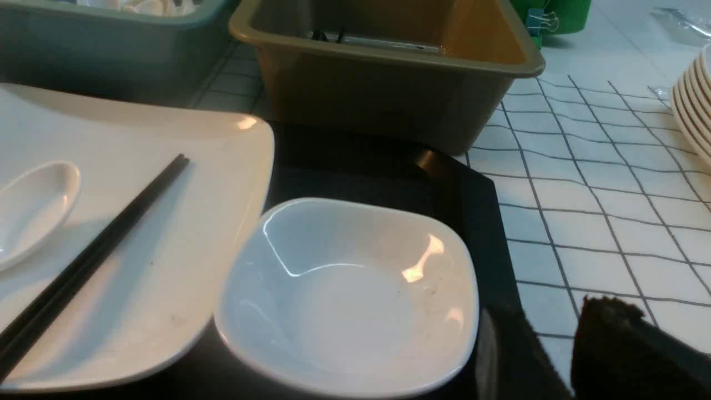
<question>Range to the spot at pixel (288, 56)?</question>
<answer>35.9 centimeters</answer>
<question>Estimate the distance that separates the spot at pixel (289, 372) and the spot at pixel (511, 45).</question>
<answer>32.2 centimeters</answer>
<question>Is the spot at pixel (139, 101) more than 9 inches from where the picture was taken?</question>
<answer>yes</answer>
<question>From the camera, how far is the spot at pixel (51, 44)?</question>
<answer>37.4 centimeters</answer>
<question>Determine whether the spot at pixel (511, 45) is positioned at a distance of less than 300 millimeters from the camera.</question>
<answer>no</answer>
